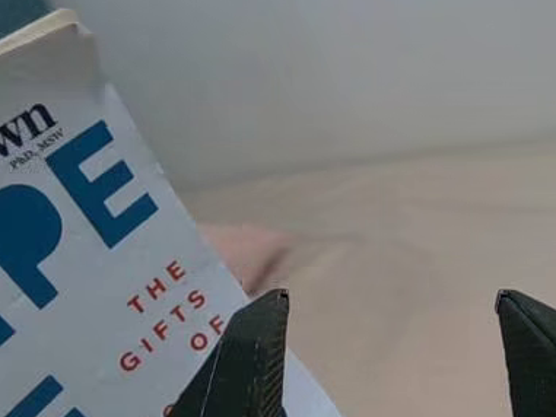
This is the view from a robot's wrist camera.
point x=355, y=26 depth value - 0.858 meters
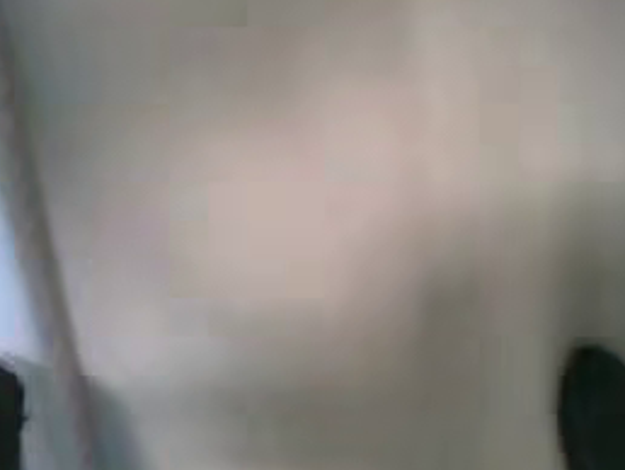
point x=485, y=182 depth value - 0.100 meters
